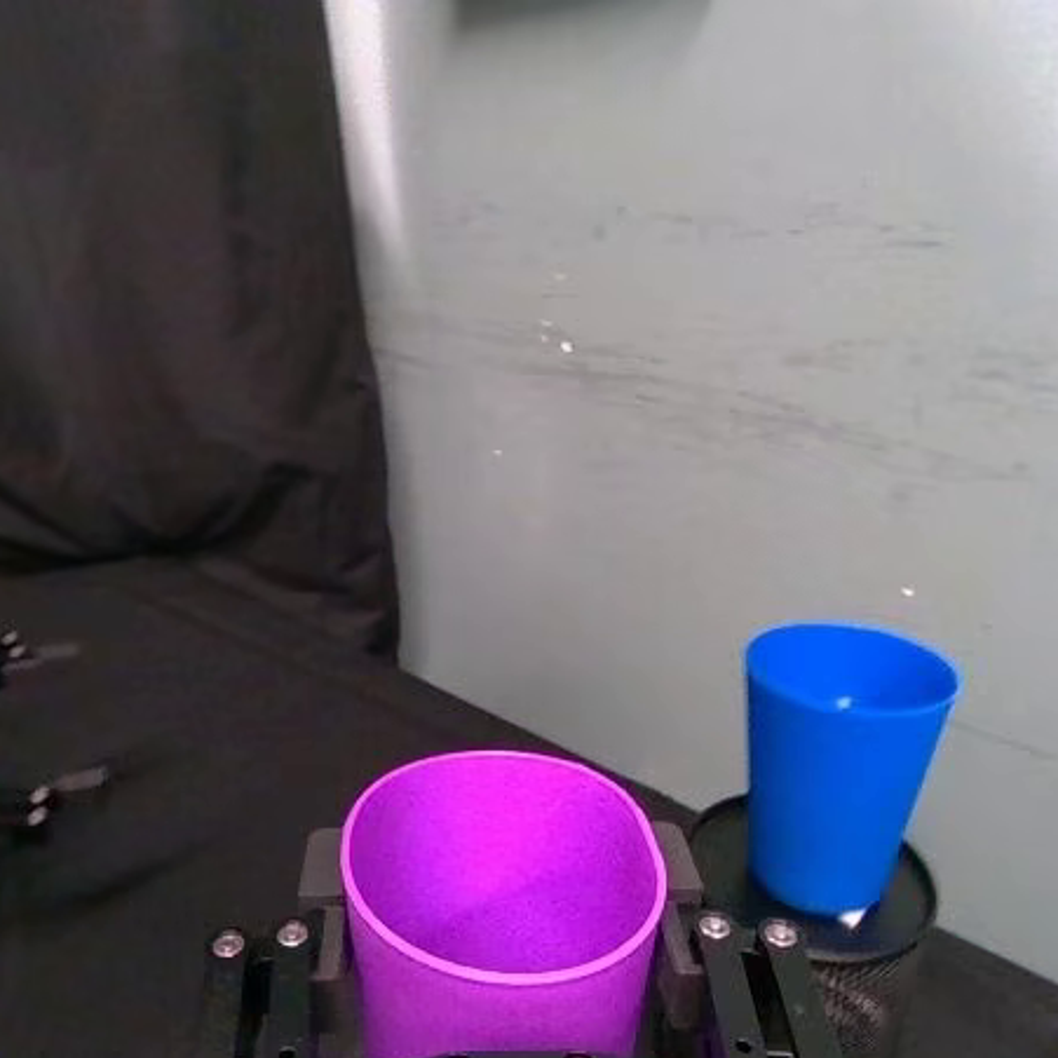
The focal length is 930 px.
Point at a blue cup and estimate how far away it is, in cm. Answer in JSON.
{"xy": [864, 728], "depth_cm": 26.5}
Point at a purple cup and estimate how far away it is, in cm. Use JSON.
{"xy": [500, 869], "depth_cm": 17.0}
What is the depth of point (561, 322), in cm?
81.1
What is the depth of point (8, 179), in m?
0.684
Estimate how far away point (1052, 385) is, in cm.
54.9
